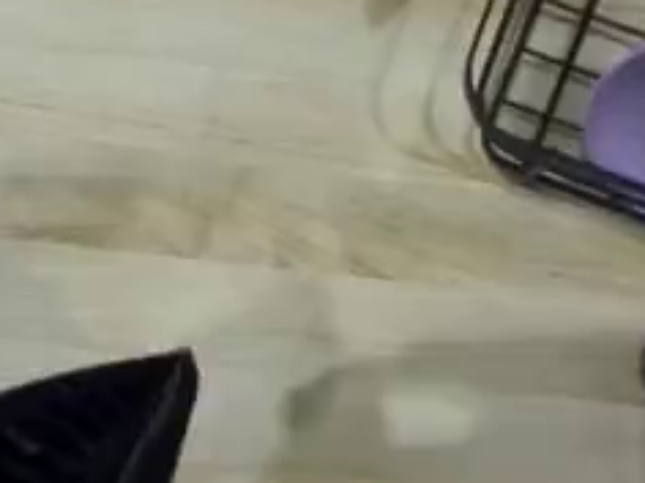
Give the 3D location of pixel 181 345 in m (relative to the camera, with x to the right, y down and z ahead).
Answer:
(-0.062, 0.046, 0.449)

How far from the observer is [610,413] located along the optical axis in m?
0.441

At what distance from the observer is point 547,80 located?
468mm

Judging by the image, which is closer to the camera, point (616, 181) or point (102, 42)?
point (616, 181)

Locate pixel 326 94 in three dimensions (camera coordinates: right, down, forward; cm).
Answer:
(0.2, -6.9, 47.1)

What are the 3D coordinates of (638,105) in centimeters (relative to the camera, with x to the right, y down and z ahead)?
(12.5, -5.4, 38.9)

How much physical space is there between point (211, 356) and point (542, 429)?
0.151 metres

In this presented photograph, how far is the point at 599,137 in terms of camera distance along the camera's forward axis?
403mm

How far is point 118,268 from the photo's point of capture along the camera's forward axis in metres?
0.456

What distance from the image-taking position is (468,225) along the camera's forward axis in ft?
1.503

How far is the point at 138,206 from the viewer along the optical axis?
1.513 feet

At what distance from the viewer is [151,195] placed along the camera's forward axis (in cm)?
46.2

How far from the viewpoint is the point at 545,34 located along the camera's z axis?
473 mm

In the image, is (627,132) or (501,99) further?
(501,99)

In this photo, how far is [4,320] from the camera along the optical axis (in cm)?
45.2

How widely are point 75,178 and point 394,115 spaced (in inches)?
5.84

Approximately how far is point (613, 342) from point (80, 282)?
24.2 centimetres

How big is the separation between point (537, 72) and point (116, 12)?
0.199m

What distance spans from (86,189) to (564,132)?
0.221 metres

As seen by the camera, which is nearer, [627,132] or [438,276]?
[627,132]

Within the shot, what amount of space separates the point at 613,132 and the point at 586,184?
26 millimetres
